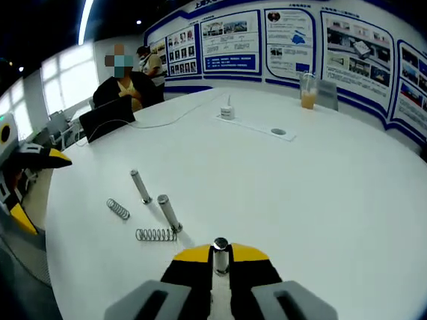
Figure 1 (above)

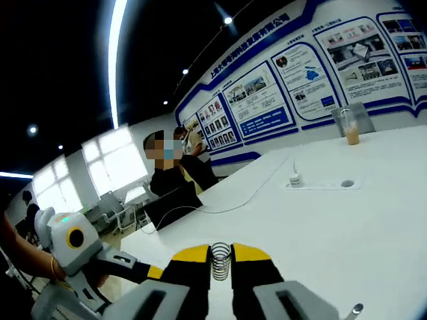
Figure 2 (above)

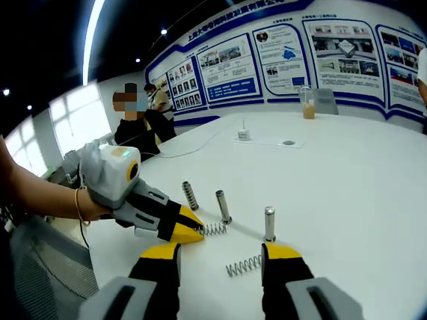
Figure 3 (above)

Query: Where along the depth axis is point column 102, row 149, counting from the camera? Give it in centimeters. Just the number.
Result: 16.1
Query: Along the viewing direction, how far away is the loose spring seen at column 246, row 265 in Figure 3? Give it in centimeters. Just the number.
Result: 15.6
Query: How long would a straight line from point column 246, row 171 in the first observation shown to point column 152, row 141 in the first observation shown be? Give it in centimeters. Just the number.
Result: 27.0
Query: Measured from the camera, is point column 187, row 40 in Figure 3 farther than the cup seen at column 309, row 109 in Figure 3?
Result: yes
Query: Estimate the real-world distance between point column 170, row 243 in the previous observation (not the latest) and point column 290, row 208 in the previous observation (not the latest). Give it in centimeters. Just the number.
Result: 36.7
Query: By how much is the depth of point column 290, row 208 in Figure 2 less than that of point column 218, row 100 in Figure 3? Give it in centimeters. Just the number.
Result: 246.9
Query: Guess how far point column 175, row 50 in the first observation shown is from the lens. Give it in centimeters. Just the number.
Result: 282.0
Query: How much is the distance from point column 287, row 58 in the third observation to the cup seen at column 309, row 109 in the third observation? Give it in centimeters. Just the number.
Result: 152.6
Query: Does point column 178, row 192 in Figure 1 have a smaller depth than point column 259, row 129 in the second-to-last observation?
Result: yes
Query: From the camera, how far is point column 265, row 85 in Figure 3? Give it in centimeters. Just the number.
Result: 205.6
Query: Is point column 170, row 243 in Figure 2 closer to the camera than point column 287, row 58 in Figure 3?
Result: yes
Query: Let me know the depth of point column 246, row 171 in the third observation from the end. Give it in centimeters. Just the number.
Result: 26.9
